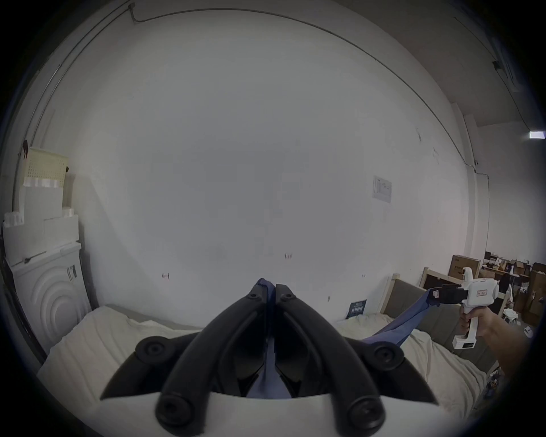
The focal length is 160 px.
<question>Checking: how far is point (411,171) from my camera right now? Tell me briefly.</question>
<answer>In this image, the depth of point (411,171) is roughly 107.1 centimeters.</answer>
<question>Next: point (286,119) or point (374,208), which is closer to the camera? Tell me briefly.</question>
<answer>Of point (286,119) and point (374,208), the lower depth value goes to point (286,119).</answer>
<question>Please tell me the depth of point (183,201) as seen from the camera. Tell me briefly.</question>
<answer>Looking through the camera, point (183,201) is about 69.6 centimeters away.</answer>
